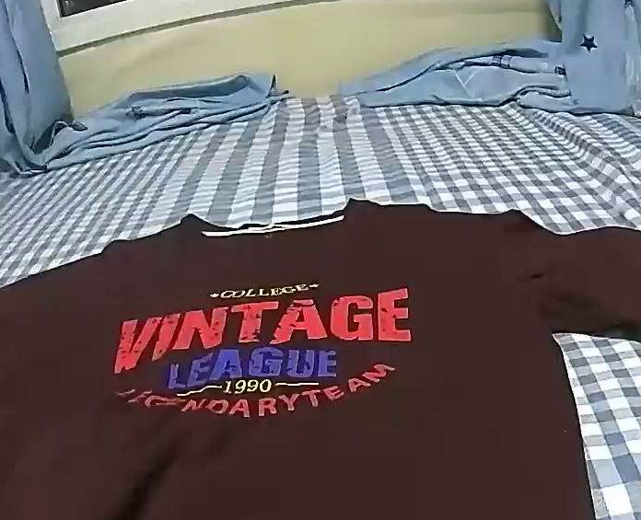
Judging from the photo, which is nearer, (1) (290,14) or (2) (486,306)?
(2) (486,306)

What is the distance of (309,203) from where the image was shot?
89.2cm

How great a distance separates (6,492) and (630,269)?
0.547 m

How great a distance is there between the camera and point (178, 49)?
1.469 metres

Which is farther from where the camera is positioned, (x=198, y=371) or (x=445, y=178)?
(x=445, y=178)

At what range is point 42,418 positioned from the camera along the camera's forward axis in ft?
1.670

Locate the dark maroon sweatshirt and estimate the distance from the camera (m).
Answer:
(274,478), 0.404 m

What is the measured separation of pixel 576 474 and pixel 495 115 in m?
0.954

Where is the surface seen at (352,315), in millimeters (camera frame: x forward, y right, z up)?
(583, 27, -47)

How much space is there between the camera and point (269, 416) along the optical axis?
468 mm

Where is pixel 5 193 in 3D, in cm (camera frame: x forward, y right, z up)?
(126.7, -61.7, 15.9)

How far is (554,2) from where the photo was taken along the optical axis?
4.213 ft

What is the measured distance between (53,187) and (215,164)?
34.2cm

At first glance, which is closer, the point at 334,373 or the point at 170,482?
the point at 170,482

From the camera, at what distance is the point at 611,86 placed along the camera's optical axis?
3.874ft

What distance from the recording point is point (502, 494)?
359mm

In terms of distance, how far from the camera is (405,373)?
1.607 ft

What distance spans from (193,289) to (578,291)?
0.367 m
